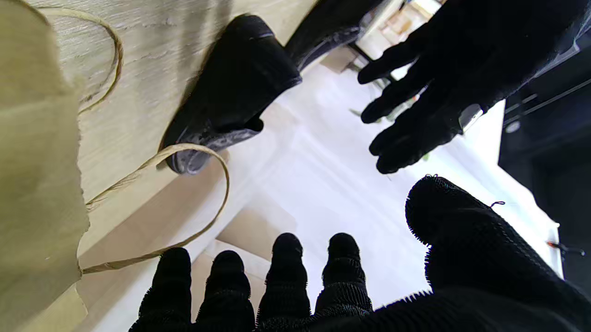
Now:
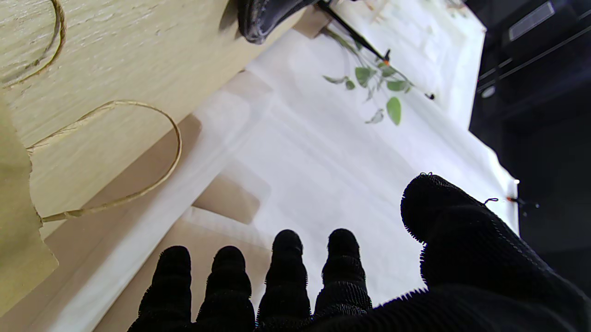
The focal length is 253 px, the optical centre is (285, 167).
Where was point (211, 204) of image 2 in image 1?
[236, 238]
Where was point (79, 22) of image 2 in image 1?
[135, 59]
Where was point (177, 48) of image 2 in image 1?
hidden
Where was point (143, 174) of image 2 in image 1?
[169, 204]
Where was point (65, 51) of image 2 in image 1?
[118, 87]
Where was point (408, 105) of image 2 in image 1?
hidden
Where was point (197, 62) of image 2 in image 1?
hidden
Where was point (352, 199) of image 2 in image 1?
[380, 239]
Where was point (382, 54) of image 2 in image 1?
hidden
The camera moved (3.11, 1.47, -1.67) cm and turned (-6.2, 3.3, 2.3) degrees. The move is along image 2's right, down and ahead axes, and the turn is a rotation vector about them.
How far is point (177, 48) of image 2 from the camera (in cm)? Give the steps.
Same point in image 1: hidden, so can't triangulate
Depth by eye ≈ 34.9 cm
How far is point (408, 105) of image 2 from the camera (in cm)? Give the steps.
Same point in image 1: hidden, so can't triangulate
Depth by eye ≈ 101.3 cm
